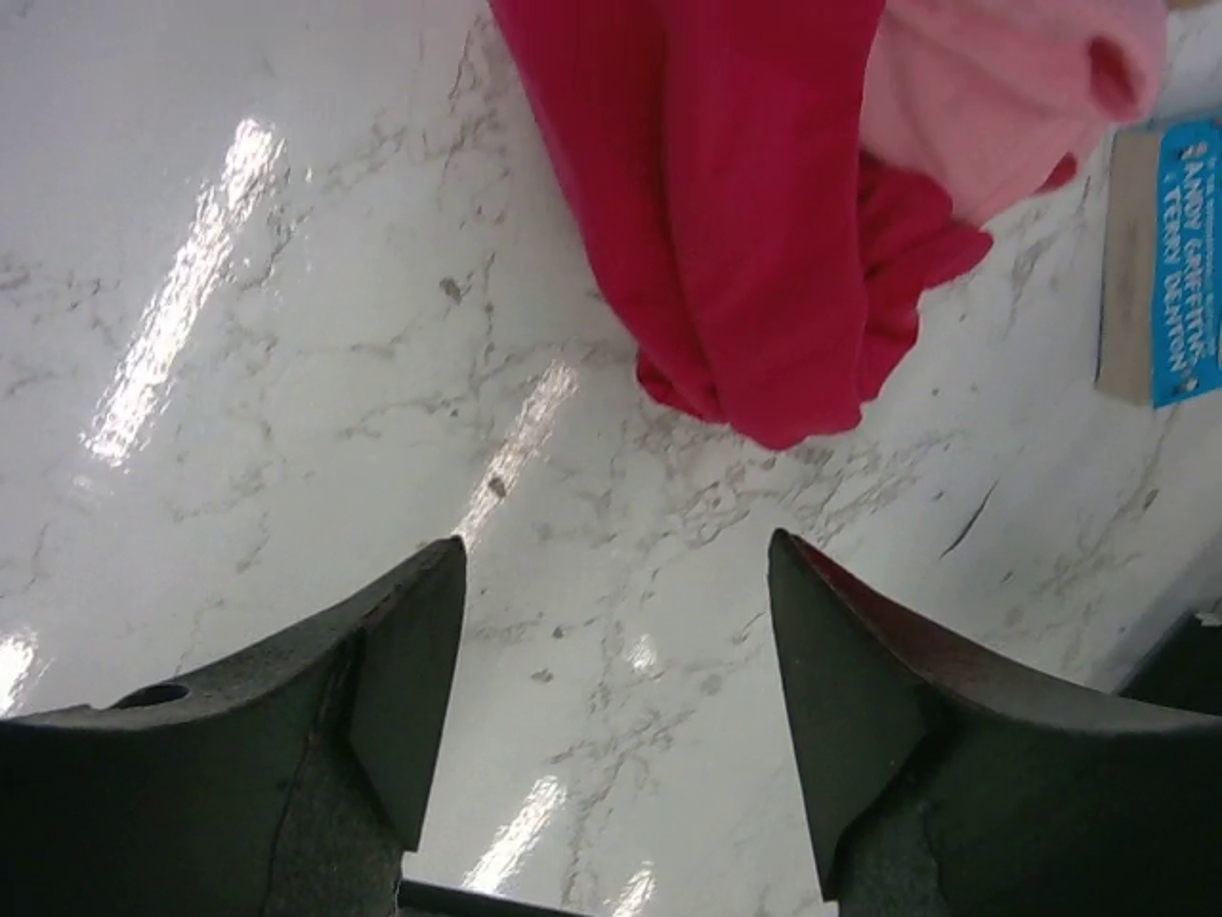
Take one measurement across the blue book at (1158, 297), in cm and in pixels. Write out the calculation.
Actual size: about 13.3 cm
Endpoints: (1158, 119), (1158, 407)
Apparent size = 407 - 119 = 288 px
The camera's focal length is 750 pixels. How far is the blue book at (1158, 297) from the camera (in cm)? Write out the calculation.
Depth = focal length * actual size / apparent size = 750 * 13.3 / 288 = 34.6 cm
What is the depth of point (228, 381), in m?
0.28
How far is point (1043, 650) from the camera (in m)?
0.47
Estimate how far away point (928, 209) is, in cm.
27.7
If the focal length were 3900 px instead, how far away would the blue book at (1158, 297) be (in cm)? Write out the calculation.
Depth = focal length * actual size / apparent size = 3900 * 13.3 / 288 = 180.1 cm
